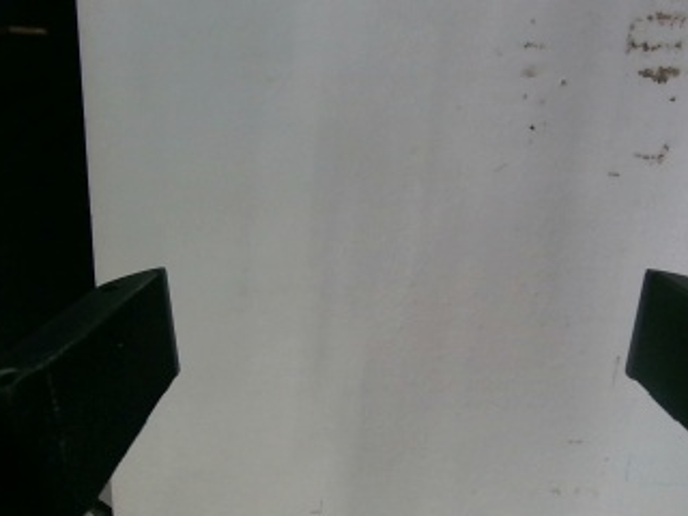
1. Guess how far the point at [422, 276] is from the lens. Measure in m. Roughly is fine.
0.20 meters or so.
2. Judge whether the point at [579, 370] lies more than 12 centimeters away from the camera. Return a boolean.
True
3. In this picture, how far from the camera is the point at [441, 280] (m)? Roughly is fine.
It's roughly 0.20 meters from the lens.
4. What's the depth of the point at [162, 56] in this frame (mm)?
About 190 millimeters.
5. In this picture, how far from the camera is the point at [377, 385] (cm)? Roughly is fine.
About 21 centimeters.
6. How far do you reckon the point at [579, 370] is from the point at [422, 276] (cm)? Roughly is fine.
Approximately 9 centimeters.
